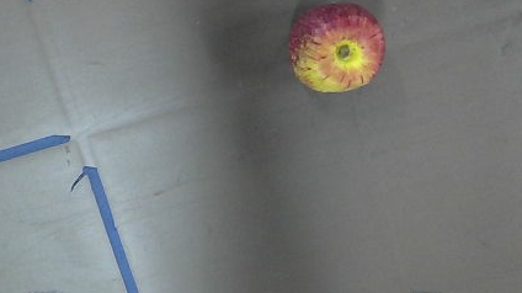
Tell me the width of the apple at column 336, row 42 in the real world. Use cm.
Something like 6.9 cm.
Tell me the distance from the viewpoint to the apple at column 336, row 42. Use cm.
I'd say 42.0 cm.
